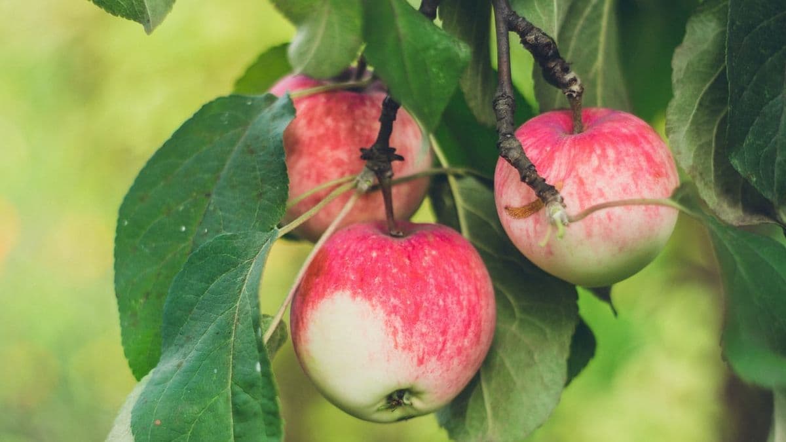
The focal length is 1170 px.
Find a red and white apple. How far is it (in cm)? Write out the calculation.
Pixel: (393, 319)
Edges: (310, 378), (479, 257)
Size in pixels = sqrt((479 - 310)^2 + (378 - 257)^2) = 208 px
Physical size: about 6.5 cm
Depth = focal length * physical size / size in pixels = 1170 * 6.5 / 208 = 36.6 cm
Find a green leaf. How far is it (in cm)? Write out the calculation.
Pixel: (195, 205)
Edges: (124, 349), (268, 94)
Size in pixels = sqrt((268 - 124)^2 + (349 - 94)^2) = 293 px
Physical size: about 9.9 cm
Depth = focal length * physical size / size in pixels = 1170 * 9.9 / 293 = 39.5 cm
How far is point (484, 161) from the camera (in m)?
0.433
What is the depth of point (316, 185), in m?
0.418
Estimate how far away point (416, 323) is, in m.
0.363
